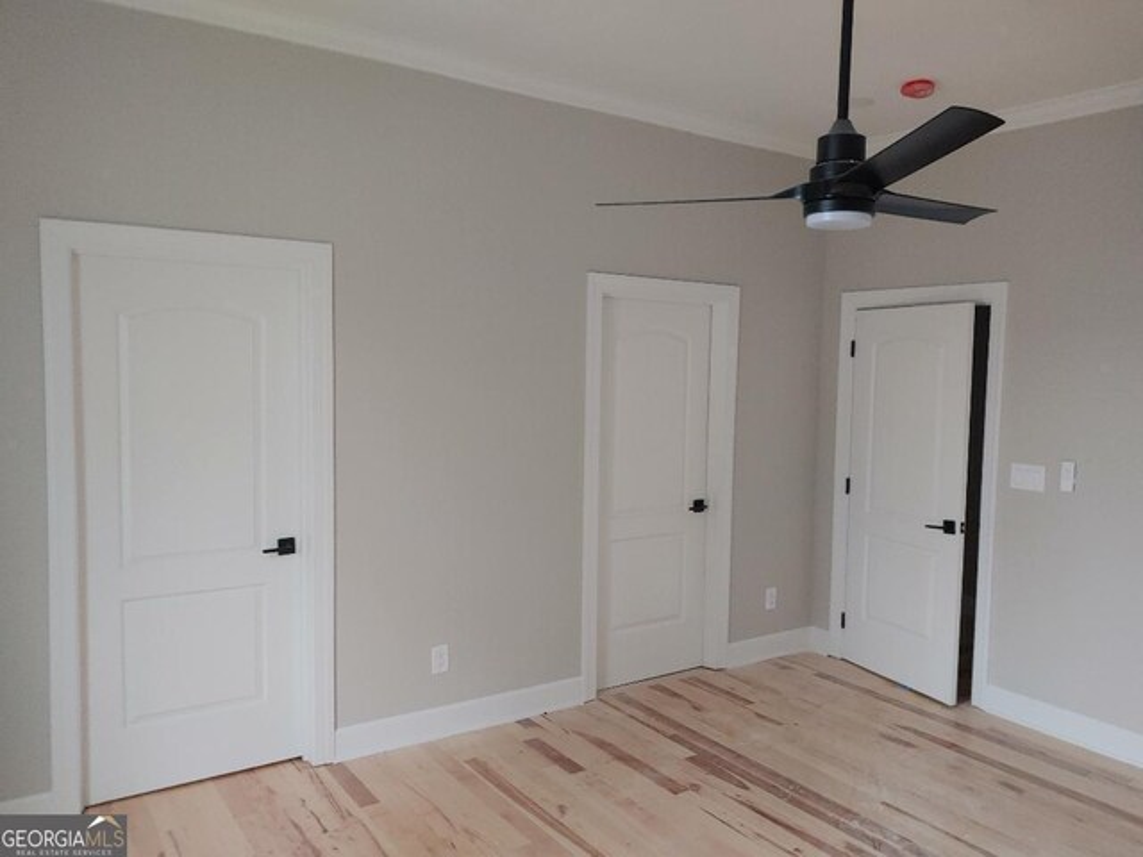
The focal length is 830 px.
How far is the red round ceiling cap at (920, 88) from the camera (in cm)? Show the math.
Edge pixels: (899, 89), (936, 87)
Actual size ~ 16.2 cm
Size in pixels = sqrt((936 - 899)**2 + (89 - 87)**2) = 37 px
Depth = focal length * actual size / size in pixels = 830 * 16.2 / 37 = 363.4 cm
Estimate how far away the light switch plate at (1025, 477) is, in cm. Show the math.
Edge pixels: (1009, 477), (1046, 477)
Actual size ~ 17.1 cm
Size in pixels = 1046 - 1009 = 37 px
Depth = focal length * actual size / size in pixels = 830 * 17.1 / 37 = 383.6 cm
